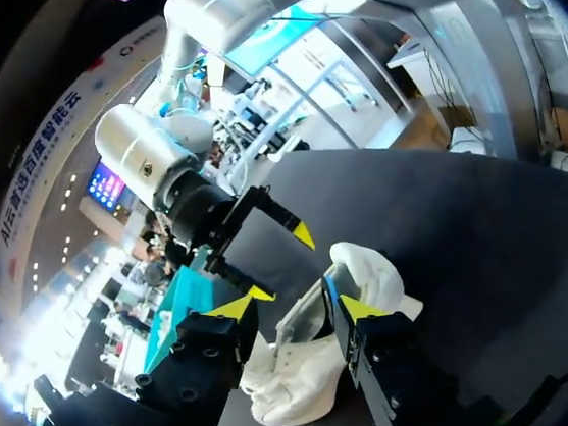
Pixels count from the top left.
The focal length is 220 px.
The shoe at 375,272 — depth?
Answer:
169 mm
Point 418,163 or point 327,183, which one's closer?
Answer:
point 418,163
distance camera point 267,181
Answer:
1002 mm
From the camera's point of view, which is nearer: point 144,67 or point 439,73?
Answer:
point 439,73
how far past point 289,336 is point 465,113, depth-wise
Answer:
508 mm
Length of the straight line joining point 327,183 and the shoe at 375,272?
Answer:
397 mm
